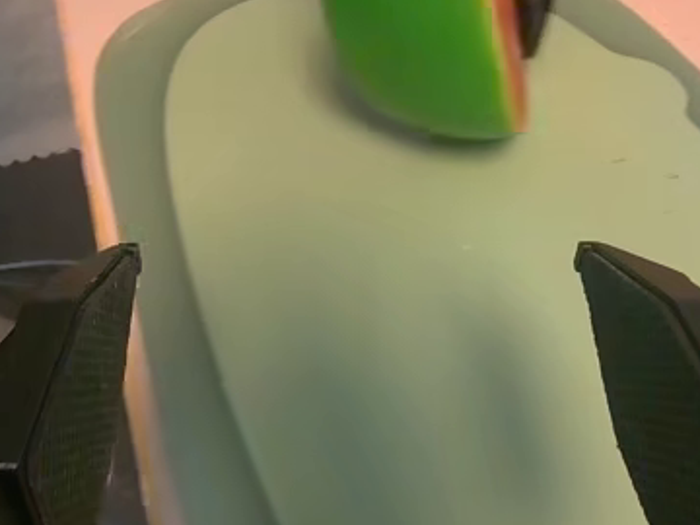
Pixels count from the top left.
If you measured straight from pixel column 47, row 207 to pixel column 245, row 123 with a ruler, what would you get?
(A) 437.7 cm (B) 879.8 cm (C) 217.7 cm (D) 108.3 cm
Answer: (D) 108.3 cm
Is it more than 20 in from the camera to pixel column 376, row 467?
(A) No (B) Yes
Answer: (A) No
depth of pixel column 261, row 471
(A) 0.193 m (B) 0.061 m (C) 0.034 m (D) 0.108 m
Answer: (A) 0.193 m
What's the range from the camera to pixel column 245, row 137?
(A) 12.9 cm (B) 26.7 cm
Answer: (B) 26.7 cm
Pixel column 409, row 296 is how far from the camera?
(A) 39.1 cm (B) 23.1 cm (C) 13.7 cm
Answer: (B) 23.1 cm
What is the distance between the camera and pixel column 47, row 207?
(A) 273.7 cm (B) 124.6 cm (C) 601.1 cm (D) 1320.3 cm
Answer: (B) 124.6 cm
